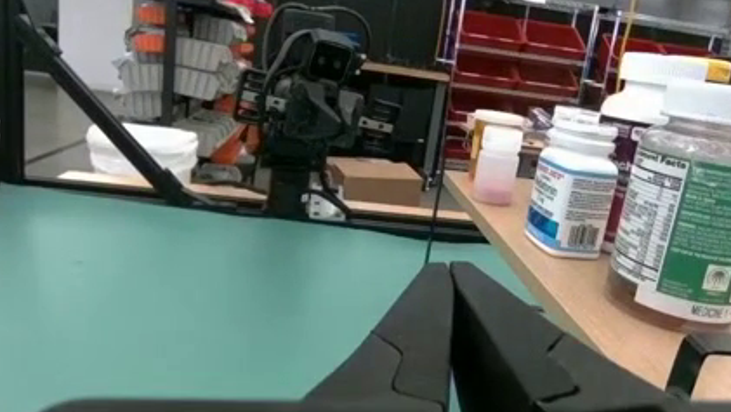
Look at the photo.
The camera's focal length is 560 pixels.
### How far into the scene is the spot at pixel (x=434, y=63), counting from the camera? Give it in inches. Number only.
164.4

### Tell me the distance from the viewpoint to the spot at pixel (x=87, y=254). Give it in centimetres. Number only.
59.4

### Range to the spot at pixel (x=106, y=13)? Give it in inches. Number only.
185.0

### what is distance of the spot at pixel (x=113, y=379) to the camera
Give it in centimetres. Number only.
40.9

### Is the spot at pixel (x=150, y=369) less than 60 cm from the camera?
Yep

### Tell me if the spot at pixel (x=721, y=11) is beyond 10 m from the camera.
Nope

